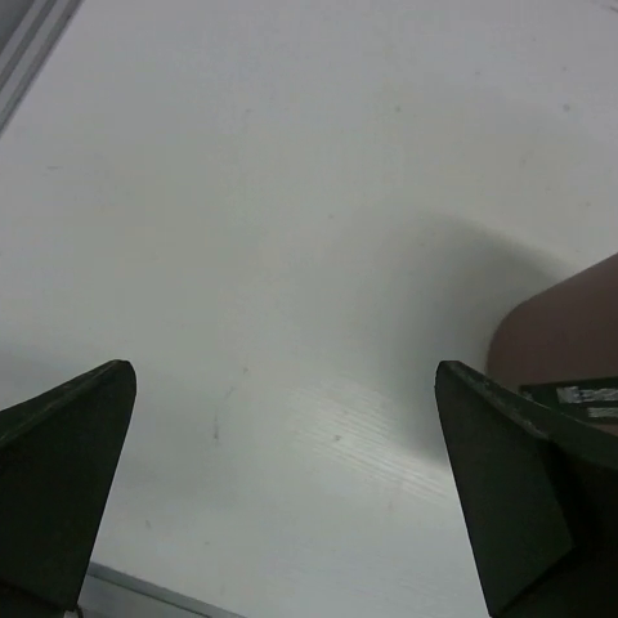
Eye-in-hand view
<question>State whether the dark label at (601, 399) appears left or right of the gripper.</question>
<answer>Right</answer>
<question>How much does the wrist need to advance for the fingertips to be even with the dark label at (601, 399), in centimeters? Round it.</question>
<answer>6cm</answer>
